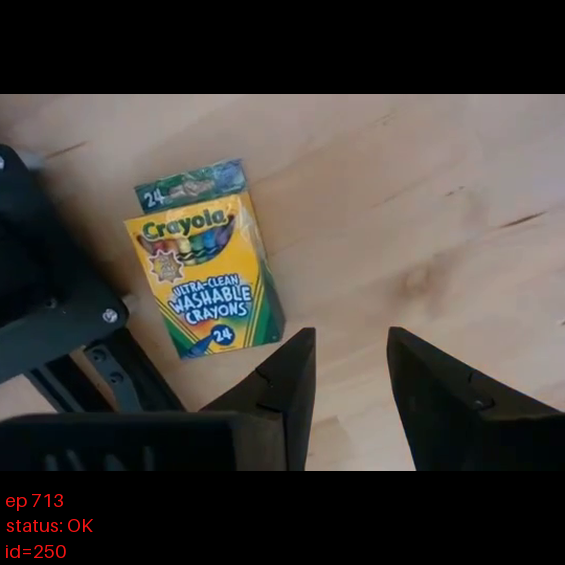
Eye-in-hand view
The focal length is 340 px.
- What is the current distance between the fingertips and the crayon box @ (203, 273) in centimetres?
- It measures 12.3 centimeters.
